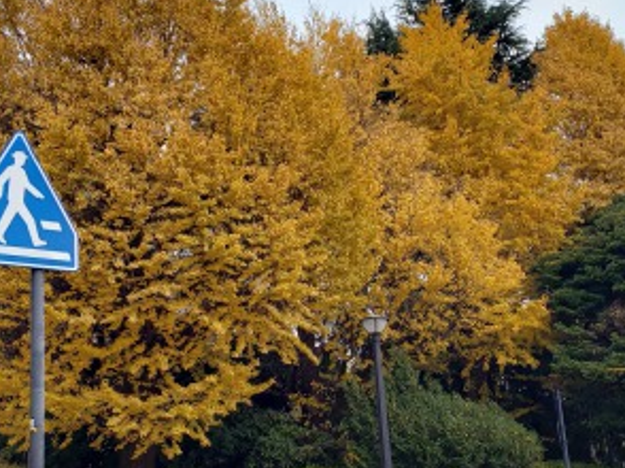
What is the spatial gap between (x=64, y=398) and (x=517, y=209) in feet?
54.4

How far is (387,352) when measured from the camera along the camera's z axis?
23314 mm

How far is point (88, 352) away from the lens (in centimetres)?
1745

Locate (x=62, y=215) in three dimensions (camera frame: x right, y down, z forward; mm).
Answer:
(-1163, -84, 4083)

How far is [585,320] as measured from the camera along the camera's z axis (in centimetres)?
2691

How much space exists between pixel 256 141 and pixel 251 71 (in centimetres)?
208

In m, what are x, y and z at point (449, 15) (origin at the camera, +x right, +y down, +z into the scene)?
(5.27, -8.42, 35.39)

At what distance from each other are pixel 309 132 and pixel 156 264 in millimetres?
5420

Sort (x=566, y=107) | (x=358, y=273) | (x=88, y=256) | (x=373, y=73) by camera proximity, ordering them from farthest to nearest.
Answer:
(x=566, y=107), (x=373, y=73), (x=358, y=273), (x=88, y=256)

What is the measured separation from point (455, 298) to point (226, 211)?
8291 mm

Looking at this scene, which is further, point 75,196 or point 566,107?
point 566,107

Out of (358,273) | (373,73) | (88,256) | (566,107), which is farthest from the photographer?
(566,107)

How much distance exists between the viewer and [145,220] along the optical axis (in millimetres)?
18078

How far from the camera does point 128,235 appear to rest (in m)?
17.5

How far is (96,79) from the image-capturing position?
62.3ft

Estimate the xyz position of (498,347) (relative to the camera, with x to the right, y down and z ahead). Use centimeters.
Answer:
(524, 323, 2535)

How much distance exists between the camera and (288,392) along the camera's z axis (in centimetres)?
2437

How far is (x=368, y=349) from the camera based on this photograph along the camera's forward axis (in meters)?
24.0

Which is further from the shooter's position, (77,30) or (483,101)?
(483,101)

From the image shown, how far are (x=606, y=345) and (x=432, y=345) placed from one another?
5.86 meters

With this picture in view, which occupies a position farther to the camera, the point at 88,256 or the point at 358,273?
the point at 358,273

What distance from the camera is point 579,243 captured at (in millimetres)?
28464

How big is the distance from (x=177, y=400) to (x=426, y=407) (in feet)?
19.7
